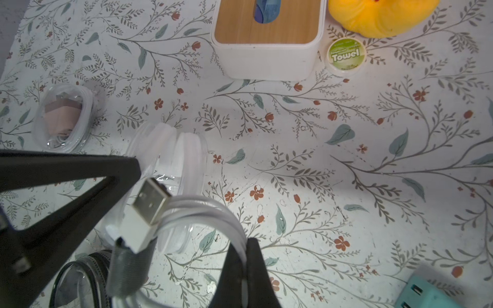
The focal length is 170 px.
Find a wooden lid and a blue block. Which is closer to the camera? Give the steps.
Wooden lid: pixel (293, 28), depth ~ 18.3 cm
Blue block: pixel (420, 295), depth ~ 15.5 cm
Comparison: 15.5 < 18.3
Closer to the camera: blue block
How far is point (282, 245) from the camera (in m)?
0.202
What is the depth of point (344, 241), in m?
0.190
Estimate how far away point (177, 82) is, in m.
0.273
